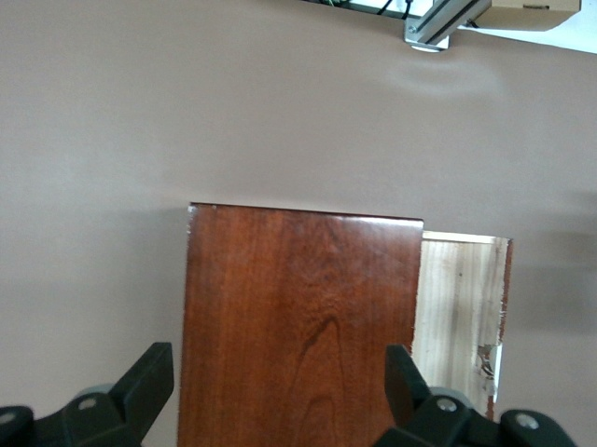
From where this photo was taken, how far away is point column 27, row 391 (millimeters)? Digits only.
546
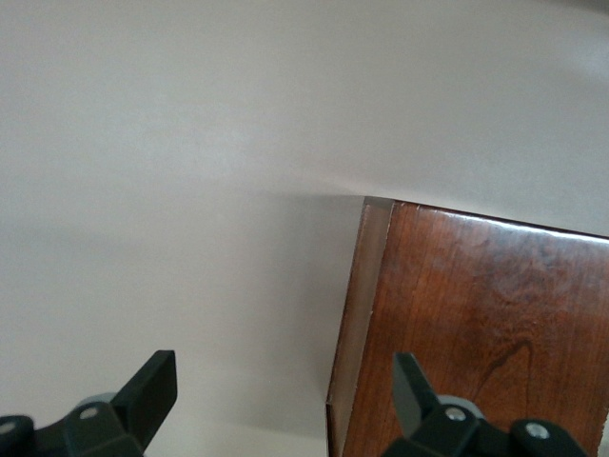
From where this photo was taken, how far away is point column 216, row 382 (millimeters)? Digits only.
606
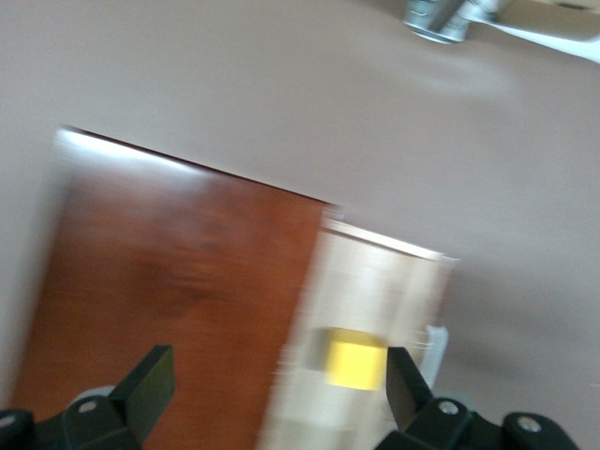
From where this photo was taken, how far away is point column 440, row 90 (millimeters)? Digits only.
557
